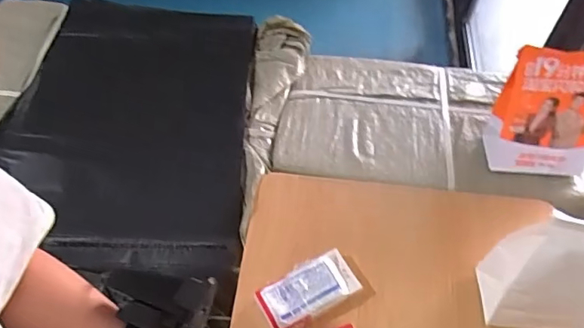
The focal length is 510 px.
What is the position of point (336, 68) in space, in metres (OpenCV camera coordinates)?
(0.091, -0.194, 1.034)

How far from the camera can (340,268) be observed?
0.73 metres

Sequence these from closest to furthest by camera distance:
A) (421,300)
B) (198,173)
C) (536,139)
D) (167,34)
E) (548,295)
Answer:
(548,295) < (421,300) < (536,139) < (198,173) < (167,34)

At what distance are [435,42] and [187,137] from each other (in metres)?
1.42

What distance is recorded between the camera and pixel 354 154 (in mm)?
895

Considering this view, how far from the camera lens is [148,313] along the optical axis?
35.2 cm

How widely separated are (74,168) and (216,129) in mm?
254

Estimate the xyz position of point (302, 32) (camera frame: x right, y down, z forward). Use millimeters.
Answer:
(21, -276, 1063)

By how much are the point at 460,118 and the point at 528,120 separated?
6.06 inches

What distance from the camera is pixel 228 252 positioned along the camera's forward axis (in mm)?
804

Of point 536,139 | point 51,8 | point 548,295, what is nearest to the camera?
point 548,295

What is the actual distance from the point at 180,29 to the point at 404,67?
18.21 inches

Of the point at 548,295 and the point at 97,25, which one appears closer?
the point at 548,295

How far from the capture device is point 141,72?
0.96m

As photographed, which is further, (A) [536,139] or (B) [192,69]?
(B) [192,69]

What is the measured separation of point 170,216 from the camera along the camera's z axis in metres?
0.88

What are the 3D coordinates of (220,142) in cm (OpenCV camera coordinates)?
(-13.0, -4.0, 91.8)

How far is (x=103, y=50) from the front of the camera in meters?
1.00

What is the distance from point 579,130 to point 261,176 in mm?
508

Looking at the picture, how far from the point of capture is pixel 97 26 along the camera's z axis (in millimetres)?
1068

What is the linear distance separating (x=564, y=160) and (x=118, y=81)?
0.79 m

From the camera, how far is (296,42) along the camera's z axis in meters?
1.05

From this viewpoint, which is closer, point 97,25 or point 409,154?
point 409,154
